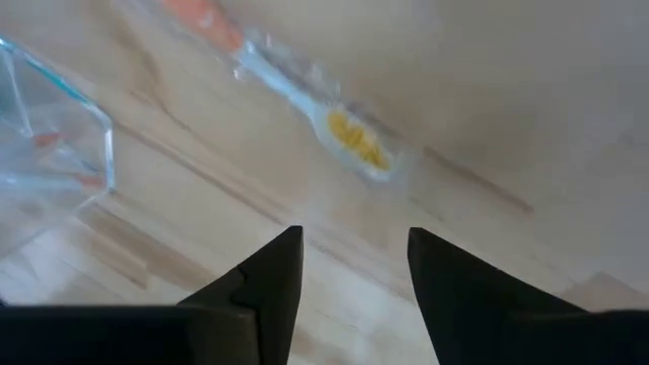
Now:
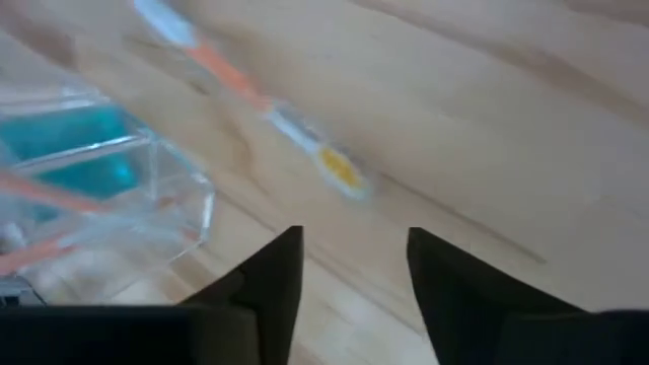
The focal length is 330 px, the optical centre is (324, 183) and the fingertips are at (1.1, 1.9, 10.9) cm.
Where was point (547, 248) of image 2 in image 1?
[540, 196]
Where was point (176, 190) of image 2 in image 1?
[61, 124]
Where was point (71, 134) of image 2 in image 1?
out of view
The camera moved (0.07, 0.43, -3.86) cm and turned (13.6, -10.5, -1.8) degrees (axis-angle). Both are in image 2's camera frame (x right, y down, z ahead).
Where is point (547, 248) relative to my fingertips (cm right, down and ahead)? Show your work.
Match in image 1: (540, 196)
Lens distortion: small
With the camera's turn undone = (540, 196) rotated by (-13.6, 10.5, 1.8) degrees = (651, 295)
Shift in x = 651 − 547 = 104 px
Pixels from centre = 651 − 324 = 327 px
Depth = (focal length × move right − pixels from centre × move ahead) ÷ shift = (330 × 0.07 − 327 × (-3.86)) ÷ 104 = (23.1 − (-1262.22)) ÷ 104 = 1285.32 ÷ 104 = 12.4 cm
Right of the camera = (x − centre x) × depth ÷ focal length = (547 − 324) × 12.4 ÷ 330 = 8.4 cm
Down from the camera = (y − centre y) × depth ÷ focal length = (248 − 183) × 12.4 ÷ 330 = 2.4 cm
From the fingertips = (right, down, depth) − fingertips = (8.4, 2.4, 12.4) − (1.1, 1.9, 10.9) = (7.3, 0.5, 1.5) cm
Between the fingers? no
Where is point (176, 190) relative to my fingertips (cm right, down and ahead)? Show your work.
Match in image 1: (61, 124)
Lens distortion: small, but the parallax is too slight for a reliable depth
Depth ≈ 24.6 cm
Right of the camera = (x − centre x) × depth ÷ focal length = (176 − 324) × 24.6 ÷ 330 = -11.0 cm
Down from the camera = (y − centre y) × depth ÷ focal length = (190 − 183) × 24.6 ÷ 330 = 0.5 cm
From the fingertips = (right, down, depth) − fingertips = (-11.0, 0.5, 24.6) − (1.1, 1.9, 10.9) = (-12.1, -1.4, 13.7) cm
Between the fingers? no
